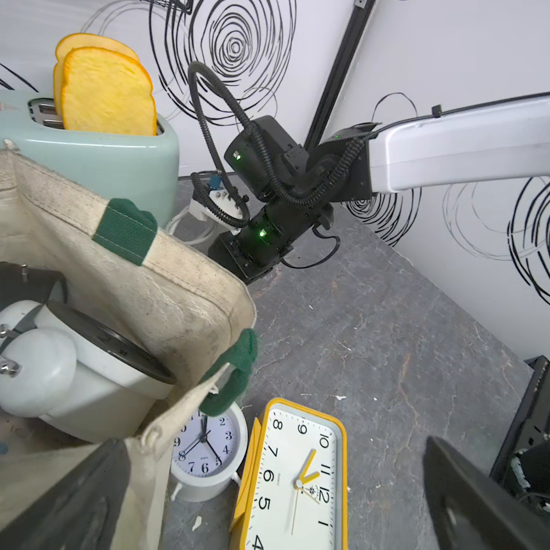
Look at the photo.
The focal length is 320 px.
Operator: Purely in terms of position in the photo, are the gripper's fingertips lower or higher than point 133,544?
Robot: higher
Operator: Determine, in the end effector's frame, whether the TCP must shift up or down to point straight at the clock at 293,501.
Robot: down
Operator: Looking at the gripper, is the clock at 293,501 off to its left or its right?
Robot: right
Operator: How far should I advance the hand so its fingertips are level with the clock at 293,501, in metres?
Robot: roughly 0.115 metres
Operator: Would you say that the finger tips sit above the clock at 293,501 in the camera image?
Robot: yes
